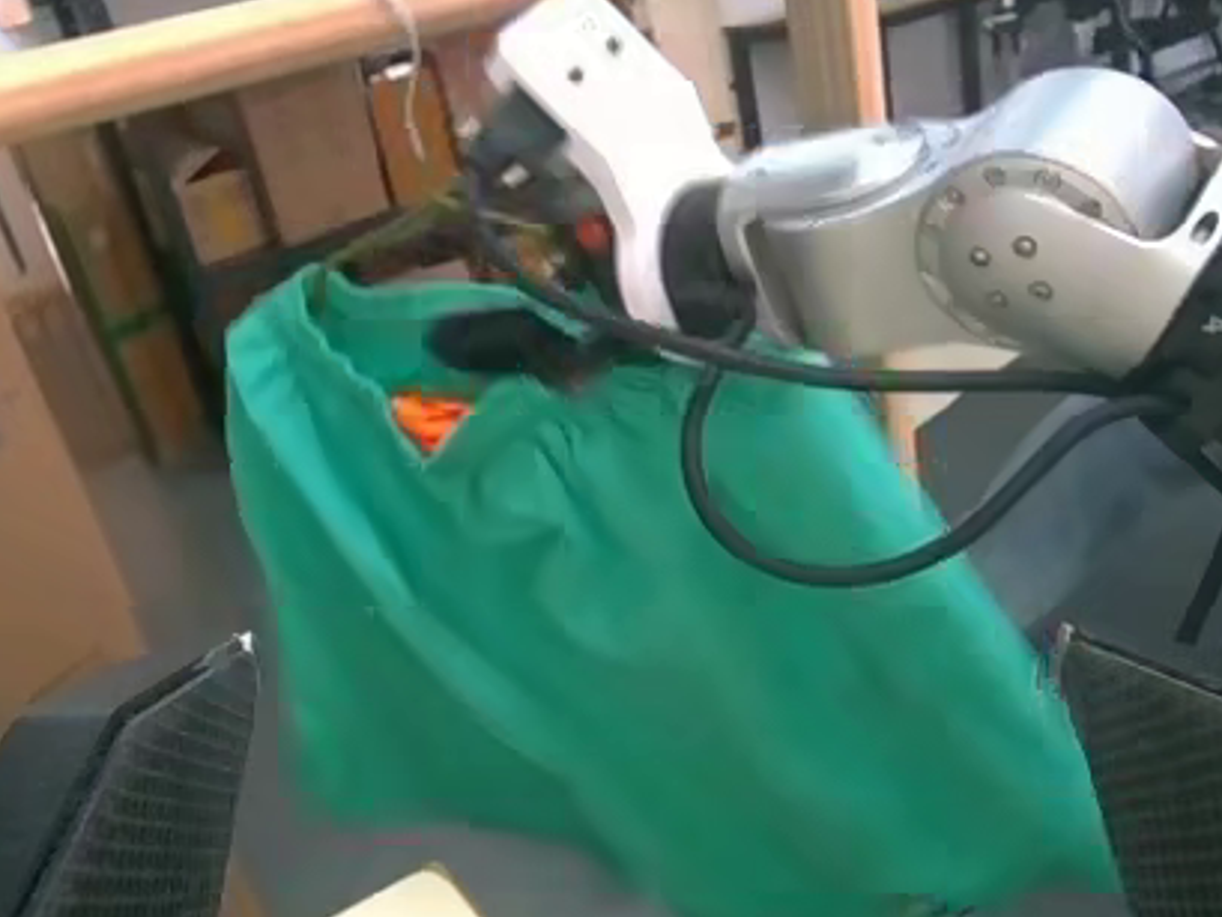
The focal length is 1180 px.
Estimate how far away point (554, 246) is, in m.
0.37
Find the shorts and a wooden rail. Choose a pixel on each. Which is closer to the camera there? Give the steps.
Shorts: at (628, 649), depth ≈ 44.1 cm
Wooden rail: at (144, 67), depth ≈ 38.1 cm
Depths: 38.1 < 44.1
Closer to the camera: wooden rail
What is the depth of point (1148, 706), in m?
0.09
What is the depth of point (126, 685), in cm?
8.4
